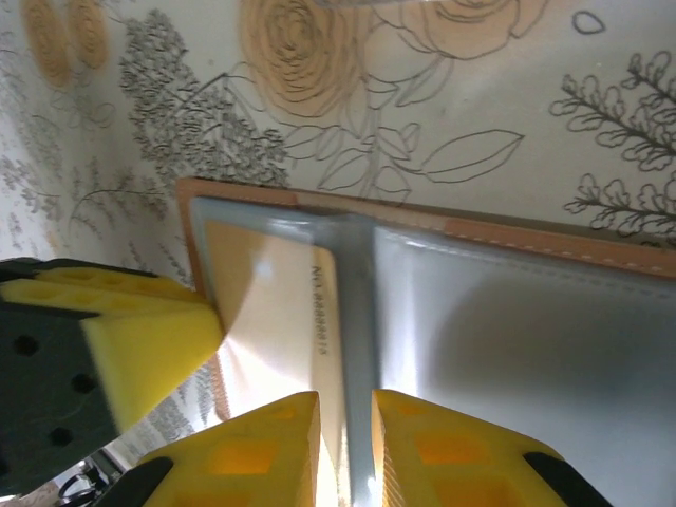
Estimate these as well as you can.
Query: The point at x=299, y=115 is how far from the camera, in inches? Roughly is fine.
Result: ~4 in.
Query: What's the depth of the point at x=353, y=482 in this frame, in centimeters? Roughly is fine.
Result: ~13 cm.
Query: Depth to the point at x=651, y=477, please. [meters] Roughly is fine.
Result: ~0.07 m.
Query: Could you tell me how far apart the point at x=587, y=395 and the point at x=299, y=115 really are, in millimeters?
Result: ~87 mm.
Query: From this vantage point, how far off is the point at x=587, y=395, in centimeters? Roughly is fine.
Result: ~8 cm.
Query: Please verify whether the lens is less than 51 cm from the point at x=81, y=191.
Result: Yes.
